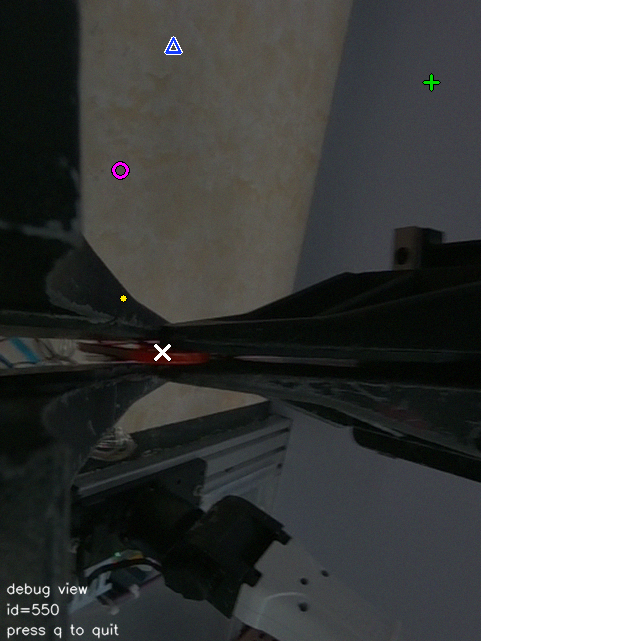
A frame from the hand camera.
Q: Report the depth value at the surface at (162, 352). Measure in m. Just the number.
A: 0.118
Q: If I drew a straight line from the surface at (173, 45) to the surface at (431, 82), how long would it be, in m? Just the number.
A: 0.386
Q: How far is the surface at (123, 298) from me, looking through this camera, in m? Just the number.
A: 0.105
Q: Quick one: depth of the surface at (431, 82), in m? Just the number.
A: 0.627
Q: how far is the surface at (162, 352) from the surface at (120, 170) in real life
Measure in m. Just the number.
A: 0.292
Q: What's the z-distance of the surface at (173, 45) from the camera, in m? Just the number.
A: 0.390
